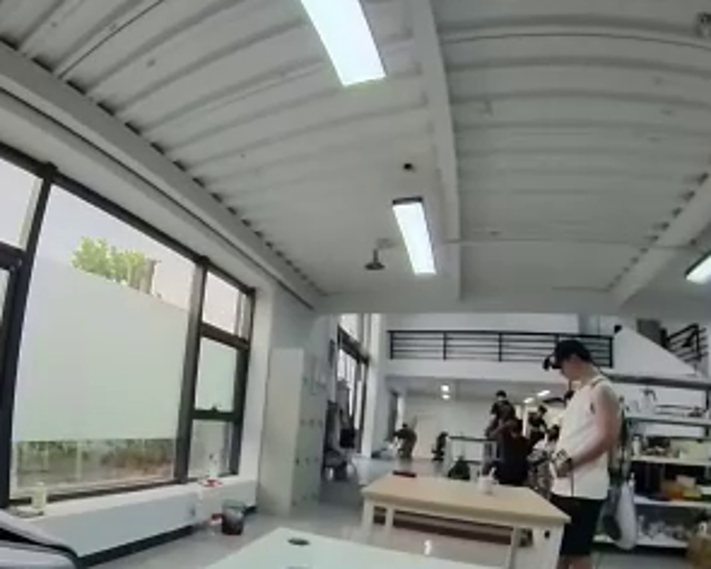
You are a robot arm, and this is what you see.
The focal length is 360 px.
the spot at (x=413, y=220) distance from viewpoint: 2.747 metres
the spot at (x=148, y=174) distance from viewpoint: 2.388 metres
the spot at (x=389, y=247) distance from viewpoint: 3.966 metres
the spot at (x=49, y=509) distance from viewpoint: 1.319 metres
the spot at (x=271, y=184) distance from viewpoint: 2.959 metres
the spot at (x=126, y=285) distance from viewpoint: 2.495 metres
